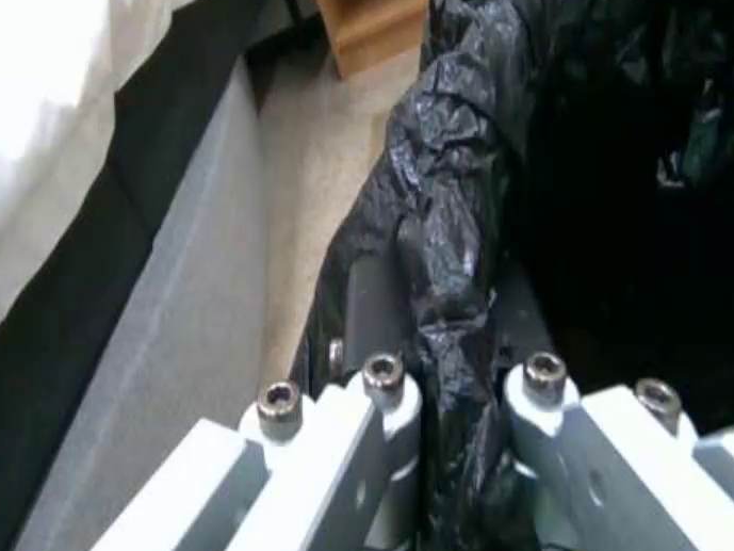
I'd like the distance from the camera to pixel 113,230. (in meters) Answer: 0.465 m
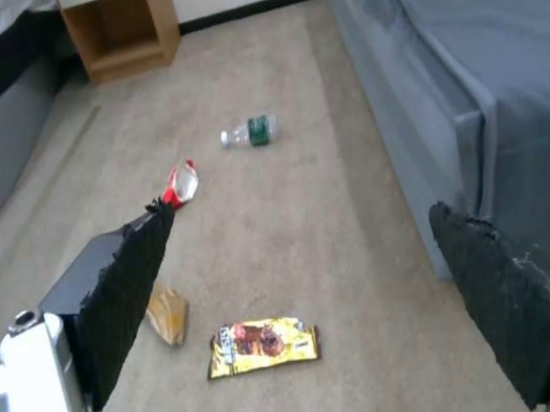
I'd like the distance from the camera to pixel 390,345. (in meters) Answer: 0.536 m
